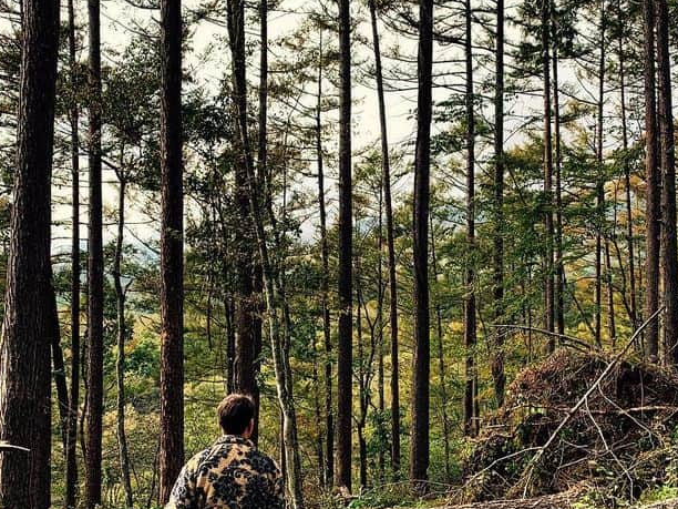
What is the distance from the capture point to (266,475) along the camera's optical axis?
433 cm

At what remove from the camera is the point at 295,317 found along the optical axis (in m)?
19.6

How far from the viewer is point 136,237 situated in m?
21.6

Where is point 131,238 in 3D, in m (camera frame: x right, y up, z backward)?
(-6.63, 0.46, -22.60)

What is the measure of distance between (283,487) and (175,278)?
5.51 metres

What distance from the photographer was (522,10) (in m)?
18.8

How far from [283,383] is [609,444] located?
5537 mm

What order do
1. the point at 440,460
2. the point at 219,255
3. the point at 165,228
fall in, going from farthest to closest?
the point at 440,460 → the point at 219,255 → the point at 165,228

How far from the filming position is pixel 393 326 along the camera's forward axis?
25.0 m

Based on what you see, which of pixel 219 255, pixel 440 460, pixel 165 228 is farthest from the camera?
pixel 440 460

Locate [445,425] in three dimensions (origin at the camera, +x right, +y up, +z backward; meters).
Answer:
(4.22, -6.73, -26.56)

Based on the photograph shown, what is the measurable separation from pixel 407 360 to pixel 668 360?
21892 mm

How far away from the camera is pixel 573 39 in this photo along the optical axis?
1637 cm

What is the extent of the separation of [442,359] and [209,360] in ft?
30.7

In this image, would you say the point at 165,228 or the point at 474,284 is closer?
the point at 165,228

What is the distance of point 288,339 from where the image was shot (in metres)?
16.5

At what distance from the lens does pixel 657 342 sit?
1252 cm

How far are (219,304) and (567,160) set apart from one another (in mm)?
16031

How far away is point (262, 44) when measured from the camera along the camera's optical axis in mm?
17199

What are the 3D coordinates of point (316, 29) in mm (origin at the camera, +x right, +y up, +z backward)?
(-677, 7033, -22243)

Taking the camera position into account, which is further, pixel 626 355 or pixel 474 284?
pixel 474 284

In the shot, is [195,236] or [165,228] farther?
[195,236]

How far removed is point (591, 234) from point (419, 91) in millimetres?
8544
